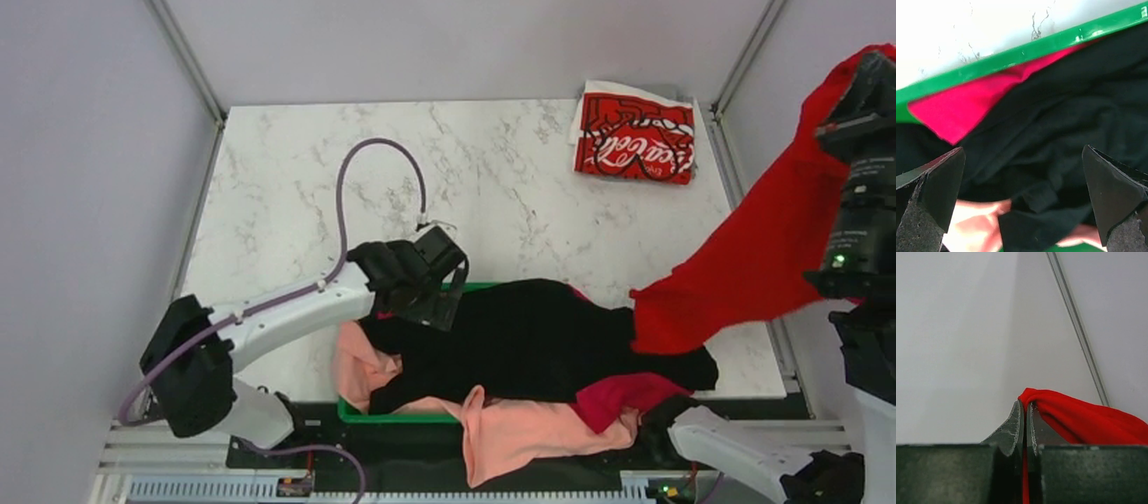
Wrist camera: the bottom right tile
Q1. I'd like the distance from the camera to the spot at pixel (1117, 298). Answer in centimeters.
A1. 47.1 centimeters

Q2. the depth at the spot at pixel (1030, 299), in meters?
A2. 0.685 meters

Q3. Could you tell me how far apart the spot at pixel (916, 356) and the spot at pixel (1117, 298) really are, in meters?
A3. 0.621 meters

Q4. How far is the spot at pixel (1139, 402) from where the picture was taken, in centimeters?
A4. 60.3 centimeters

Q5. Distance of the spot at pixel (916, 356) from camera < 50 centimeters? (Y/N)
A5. N

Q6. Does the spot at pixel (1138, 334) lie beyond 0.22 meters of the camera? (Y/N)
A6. Y

